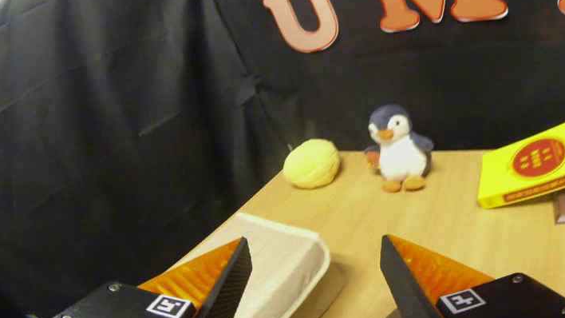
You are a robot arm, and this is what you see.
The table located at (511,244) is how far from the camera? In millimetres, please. 319 mm
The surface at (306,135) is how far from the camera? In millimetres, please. 1179 mm
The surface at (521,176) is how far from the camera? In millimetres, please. 362 mm
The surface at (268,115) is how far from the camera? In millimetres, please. 1222 mm
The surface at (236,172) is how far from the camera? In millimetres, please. 1231 mm
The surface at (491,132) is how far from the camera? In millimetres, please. 584 mm
